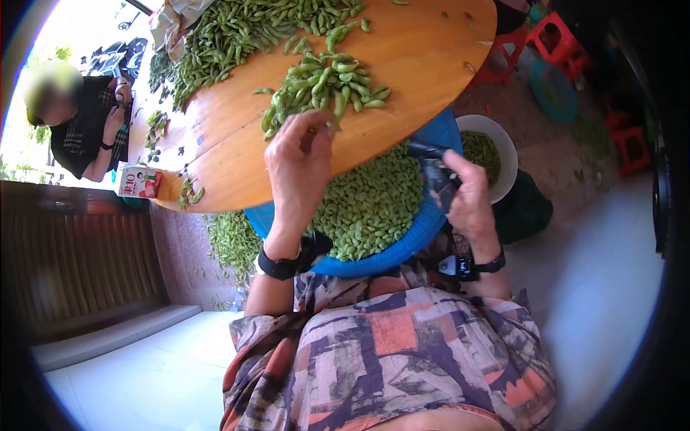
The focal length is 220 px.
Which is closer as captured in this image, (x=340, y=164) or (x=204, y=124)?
(x=340, y=164)

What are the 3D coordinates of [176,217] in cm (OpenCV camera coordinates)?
(-108.9, 9.9, 124.5)

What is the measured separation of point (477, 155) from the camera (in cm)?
67.3

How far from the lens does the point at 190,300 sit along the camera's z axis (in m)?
1.200

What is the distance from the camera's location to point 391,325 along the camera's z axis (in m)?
0.239

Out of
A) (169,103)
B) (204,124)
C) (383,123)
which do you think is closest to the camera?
(383,123)

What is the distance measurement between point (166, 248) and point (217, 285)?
56.4 cm

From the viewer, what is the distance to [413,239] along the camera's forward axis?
1.097ft

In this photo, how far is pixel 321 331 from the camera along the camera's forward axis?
0.808ft

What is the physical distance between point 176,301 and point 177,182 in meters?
1.462

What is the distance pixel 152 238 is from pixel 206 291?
63.5 centimetres

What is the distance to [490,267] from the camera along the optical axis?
9.19 inches

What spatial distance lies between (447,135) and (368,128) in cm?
15.2

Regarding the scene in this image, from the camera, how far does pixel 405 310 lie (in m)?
0.250

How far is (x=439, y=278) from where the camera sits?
0.326 meters

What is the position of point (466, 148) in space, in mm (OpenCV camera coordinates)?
(500, -206, 702)

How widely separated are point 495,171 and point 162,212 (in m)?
2.016

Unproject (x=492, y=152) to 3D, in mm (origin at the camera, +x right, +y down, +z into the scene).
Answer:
(598, -192, 653)

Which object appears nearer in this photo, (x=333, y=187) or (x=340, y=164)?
(x=340, y=164)

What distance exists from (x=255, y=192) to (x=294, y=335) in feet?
0.722

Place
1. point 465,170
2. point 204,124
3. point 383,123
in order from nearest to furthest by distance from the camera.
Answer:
point 465,170
point 383,123
point 204,124

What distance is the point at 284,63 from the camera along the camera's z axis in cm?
30.9
